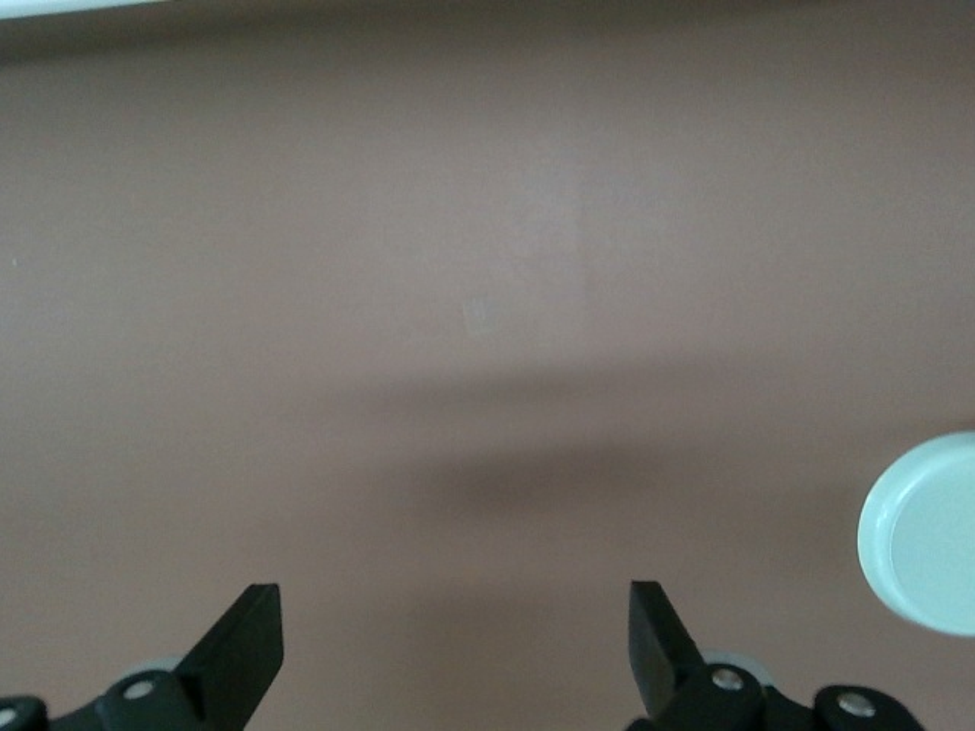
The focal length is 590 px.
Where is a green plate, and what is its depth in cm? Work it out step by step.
Pixel: (931, 533)
Edges: (915, 448), (915, 622)
Apparent size = 622 − 448 = 174 px
Actual size ≈ 14.8 cm
Depth = focal length × actual size ÷ apparent size = 590 × 14.8 ÷ 174 = 50.2 cm
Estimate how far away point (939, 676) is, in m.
0.524
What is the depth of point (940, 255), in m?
0.477
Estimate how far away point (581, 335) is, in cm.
50.5
